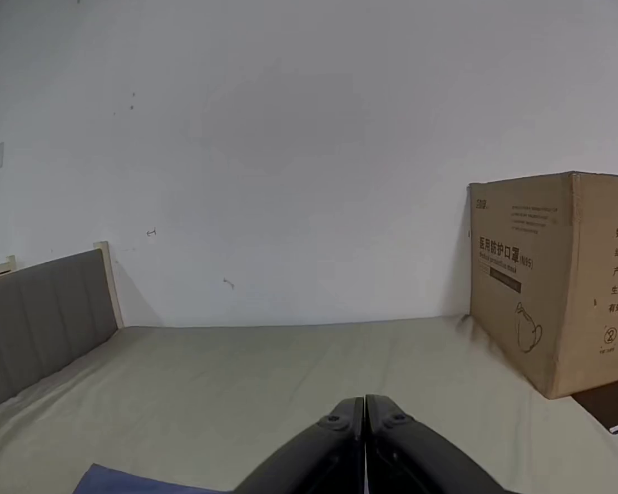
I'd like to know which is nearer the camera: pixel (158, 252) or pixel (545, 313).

pixel (545, 313)

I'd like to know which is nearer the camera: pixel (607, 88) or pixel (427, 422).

pixel (427, 422)

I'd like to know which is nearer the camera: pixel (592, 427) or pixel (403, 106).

pixel (592, 427)

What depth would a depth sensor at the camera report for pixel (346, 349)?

around 919 mm

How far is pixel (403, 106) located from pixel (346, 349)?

around 858 mm

